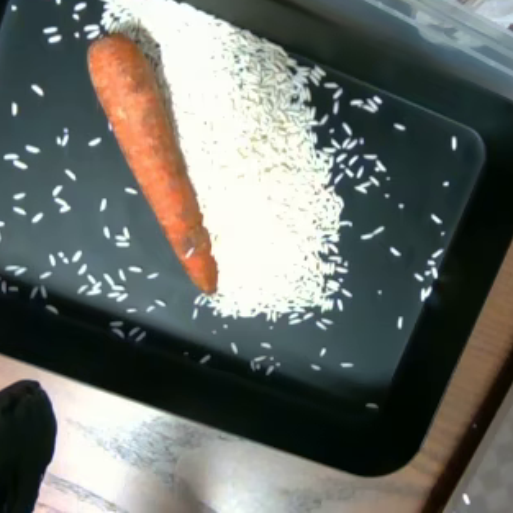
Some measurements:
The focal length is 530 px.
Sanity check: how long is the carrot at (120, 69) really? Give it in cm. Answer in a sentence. That's around 12.8 centimeters.
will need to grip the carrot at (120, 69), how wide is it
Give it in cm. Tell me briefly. roughly 2.3 centimeters
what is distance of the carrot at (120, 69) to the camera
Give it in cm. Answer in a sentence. The depth is 23.5 centimeters.
